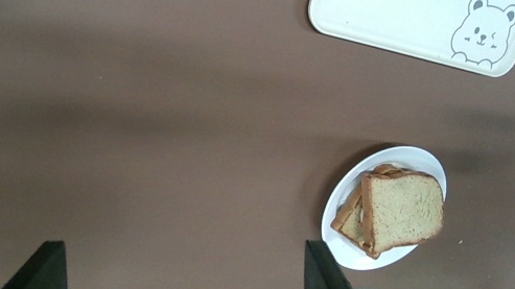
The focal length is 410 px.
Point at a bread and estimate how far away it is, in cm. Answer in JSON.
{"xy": [402, 201], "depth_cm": 59.0}
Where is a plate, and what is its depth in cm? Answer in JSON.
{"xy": [410, 157], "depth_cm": 60.9}
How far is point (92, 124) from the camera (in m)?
0.483
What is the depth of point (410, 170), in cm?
61.5
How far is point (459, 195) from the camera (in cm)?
70.3
